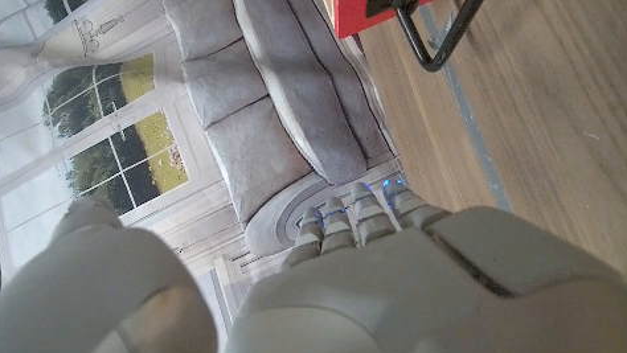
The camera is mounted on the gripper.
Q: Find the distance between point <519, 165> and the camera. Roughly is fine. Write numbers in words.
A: nine inches
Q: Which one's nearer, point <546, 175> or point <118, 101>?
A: point <546, 175>
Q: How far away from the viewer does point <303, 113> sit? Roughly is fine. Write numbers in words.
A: twenty-one inches
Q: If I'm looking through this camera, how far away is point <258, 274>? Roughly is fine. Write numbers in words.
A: twenty inches
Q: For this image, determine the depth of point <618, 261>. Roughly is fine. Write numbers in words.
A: seven inches
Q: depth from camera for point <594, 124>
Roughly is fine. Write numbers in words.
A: six inches
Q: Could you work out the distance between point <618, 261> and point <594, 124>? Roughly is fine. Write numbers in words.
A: three inches
